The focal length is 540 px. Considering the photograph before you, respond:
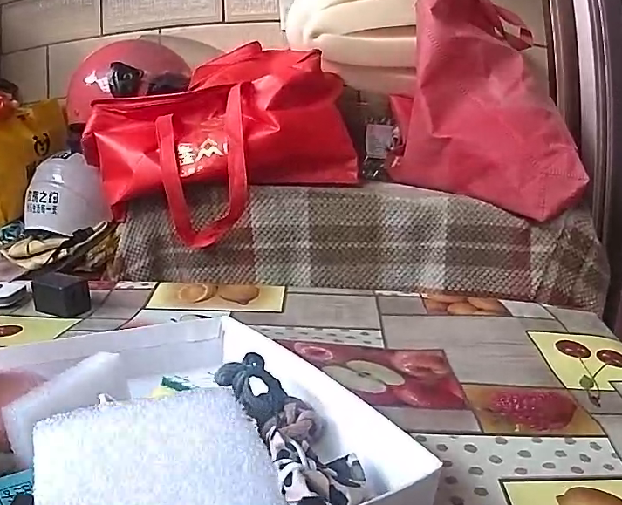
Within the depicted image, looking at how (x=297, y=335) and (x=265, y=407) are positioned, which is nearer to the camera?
(x=265, y=407)

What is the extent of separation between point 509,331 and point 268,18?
2.669 ft

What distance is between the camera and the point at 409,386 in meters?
0.413

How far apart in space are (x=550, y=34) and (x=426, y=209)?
0.486 meters

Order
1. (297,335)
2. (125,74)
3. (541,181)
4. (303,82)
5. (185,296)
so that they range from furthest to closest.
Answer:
(125,74) > (303,82) > (541,181) > (185,296) > (297,335)

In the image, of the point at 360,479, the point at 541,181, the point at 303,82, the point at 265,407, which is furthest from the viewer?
the point at 303,82

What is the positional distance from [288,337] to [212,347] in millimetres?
104

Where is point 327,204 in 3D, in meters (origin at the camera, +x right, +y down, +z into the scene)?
(0.025, -0.068, 0.765)

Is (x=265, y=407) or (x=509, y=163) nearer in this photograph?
(x=265, y=407)

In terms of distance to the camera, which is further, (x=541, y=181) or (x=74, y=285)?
(x=541, y=181)

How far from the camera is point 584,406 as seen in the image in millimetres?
391

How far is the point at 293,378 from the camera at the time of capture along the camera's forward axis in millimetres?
342

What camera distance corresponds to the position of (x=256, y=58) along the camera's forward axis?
815mm

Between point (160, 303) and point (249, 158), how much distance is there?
0.251 m

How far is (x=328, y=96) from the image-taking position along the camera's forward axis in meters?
0.800

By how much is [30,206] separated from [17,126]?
17.3 cm

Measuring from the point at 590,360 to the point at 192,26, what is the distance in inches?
38.13

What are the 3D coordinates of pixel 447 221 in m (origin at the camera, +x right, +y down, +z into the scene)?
(0.189, -0.048, 0.731)

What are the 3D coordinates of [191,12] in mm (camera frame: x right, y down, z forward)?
(-220, -525, 1061)

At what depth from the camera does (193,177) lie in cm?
74.8

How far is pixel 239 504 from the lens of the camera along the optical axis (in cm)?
9.9

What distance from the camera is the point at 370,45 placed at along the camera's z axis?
807 mm

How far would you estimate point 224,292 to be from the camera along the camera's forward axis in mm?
624
